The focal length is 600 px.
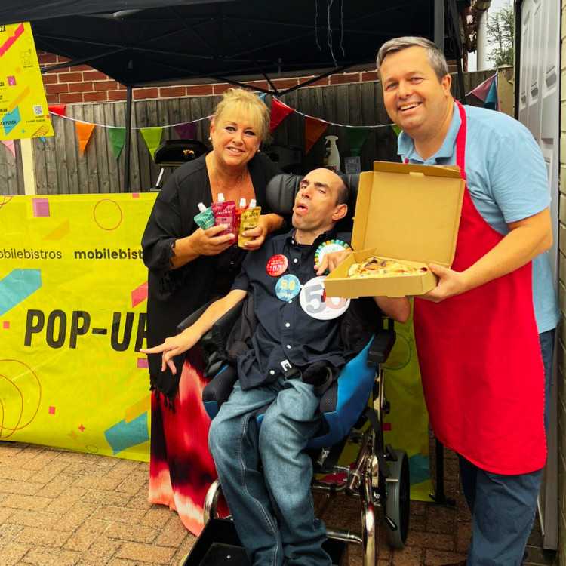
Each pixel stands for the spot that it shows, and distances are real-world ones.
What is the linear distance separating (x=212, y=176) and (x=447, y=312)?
4.19 ft

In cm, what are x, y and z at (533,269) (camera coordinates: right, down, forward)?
(85, -5, 204)

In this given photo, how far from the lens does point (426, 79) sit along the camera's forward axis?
1.93 metres

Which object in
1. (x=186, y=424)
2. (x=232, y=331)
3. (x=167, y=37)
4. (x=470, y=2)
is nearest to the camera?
(x=232, y=331)

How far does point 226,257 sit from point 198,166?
17.5 inches

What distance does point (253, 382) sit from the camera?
7.75 feet

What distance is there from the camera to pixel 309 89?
6.62 meters

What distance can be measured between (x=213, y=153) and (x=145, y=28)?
2.71 m

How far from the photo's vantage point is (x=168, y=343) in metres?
2.49

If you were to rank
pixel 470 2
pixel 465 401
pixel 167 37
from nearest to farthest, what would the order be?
1. pixel 465 401
2. pixel 167 37
3. pixel 470 2

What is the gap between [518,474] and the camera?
205 cm

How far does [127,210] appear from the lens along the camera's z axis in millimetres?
3346

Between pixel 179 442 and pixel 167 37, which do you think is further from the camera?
pixel 167 37

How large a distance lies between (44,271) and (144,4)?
1.61 meters

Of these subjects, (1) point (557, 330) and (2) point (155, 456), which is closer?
(1) point (557, 330)

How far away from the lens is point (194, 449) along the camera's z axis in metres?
3.04

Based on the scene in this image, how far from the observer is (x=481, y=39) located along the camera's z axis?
1078 cm

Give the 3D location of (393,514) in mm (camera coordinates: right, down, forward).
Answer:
(472, 988, 2578)

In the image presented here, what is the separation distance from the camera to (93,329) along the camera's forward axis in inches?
139

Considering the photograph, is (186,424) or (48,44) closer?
(186,424)

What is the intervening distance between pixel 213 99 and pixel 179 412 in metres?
4.85

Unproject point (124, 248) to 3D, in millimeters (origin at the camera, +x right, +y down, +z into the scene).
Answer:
(-889, -193, 3395)

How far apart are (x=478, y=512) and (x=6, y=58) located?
127 inches
